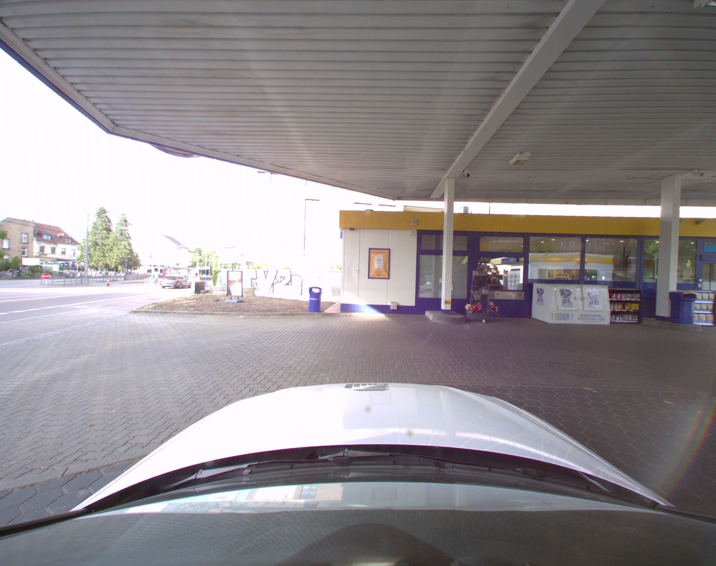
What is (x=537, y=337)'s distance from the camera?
254 inches

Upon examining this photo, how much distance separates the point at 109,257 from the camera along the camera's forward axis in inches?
2430

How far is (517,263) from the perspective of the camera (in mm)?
9222

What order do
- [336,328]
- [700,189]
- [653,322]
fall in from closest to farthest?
[336,328] < [653,322] < [700,189]

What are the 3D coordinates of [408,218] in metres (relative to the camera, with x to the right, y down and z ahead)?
(1.59, -2.14, 9.24)

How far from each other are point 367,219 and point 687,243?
12.2 m

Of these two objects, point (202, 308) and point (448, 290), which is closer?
point (448, 290)

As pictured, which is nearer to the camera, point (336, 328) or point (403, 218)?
point (336, 328)

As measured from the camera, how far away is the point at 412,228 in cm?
918

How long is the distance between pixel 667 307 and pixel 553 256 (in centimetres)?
630

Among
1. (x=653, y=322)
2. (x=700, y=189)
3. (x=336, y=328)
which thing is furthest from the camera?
(x=700, y=189)

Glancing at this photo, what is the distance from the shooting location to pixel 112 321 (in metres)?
9.33

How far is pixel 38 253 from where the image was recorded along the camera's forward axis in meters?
62.8

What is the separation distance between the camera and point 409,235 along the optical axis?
935 cm

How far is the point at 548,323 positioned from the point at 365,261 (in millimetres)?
6035

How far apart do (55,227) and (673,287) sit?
110981 millimetres

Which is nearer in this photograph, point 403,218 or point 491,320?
point 491,320

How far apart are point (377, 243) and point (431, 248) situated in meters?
1.91

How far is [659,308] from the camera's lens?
330 inches

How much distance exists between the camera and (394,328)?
7324 mm

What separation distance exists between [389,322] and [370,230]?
3311mm

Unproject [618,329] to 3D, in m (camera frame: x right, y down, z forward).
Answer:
(7.33, 1.35, 7.70)

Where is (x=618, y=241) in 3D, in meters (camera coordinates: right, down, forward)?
(9.77, -1.50, 10.27)
